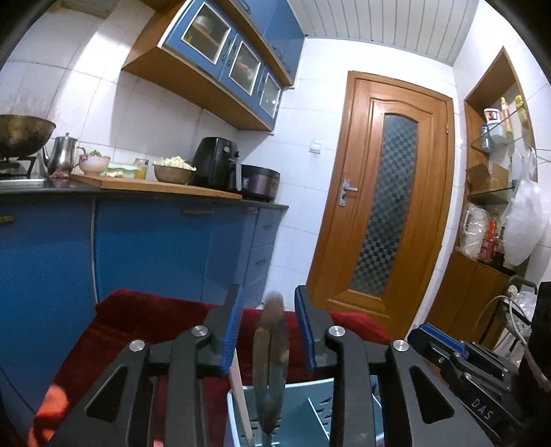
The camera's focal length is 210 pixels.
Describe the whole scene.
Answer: Blue cabinets and a counter holding a wok, a kettle, bowls and black appliances line the left side, with more blue cabinets mounted above against white tiled walls. A wooden door with a patterned panel stands towards the right, next to shelves of bottles and bags. In the foreground, dark robot grippers are near a light blue container with utensils standing in it, in front of a dark red cloth.
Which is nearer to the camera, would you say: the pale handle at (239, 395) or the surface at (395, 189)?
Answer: Going with the pale handle at (239, 395).
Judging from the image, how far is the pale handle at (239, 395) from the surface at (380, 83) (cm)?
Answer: About 180.0 cm apart.
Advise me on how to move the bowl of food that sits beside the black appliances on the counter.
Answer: Hold it level with a steady grip on its sides, since it is heaped full and the contents could spill.
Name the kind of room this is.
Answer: A kitchen
